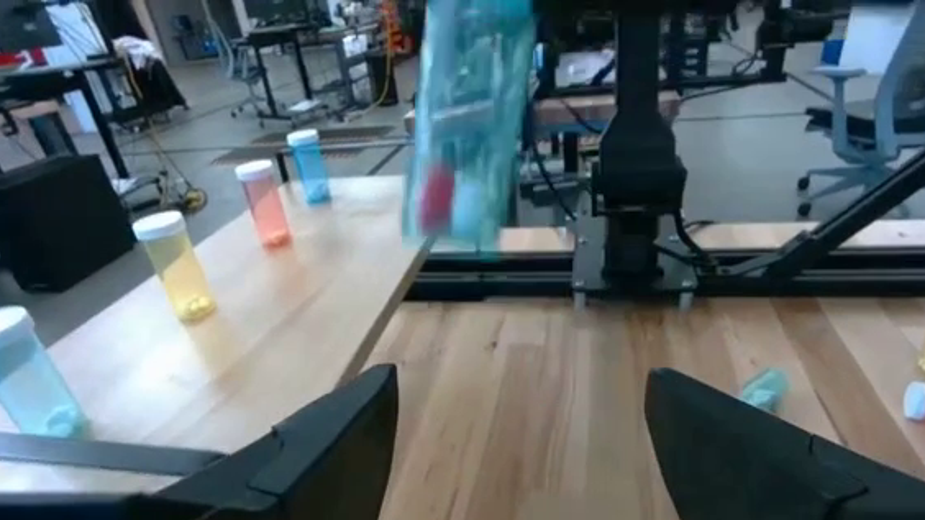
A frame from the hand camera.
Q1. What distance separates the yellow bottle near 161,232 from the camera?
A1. approximately 291mm

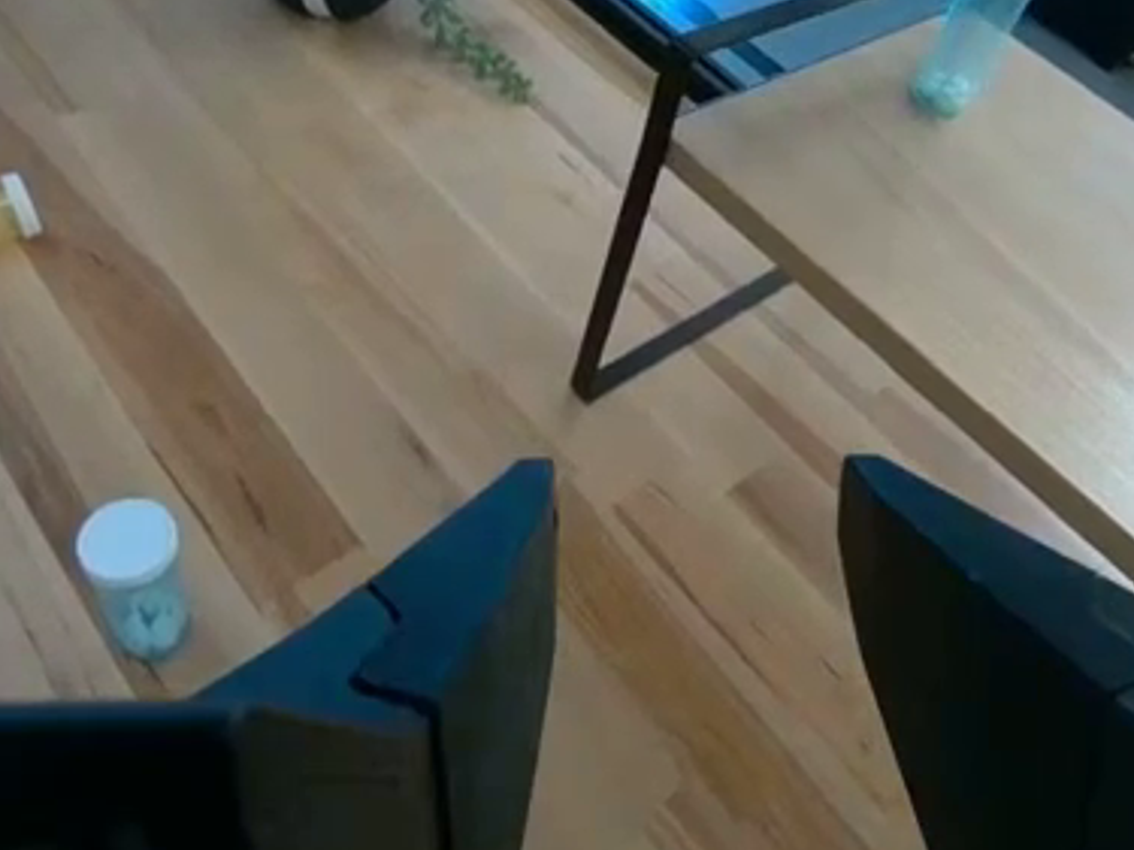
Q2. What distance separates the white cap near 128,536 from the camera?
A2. approximately 285mm

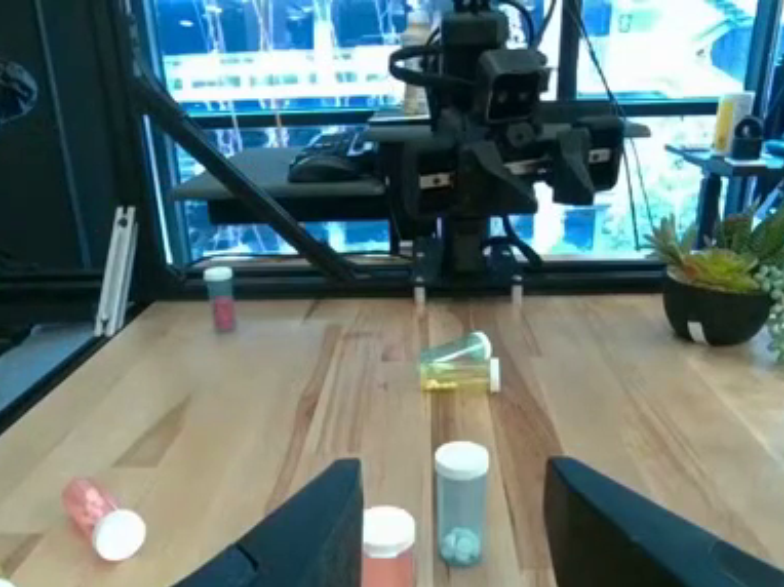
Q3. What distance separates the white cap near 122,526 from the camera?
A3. approximately 356mm

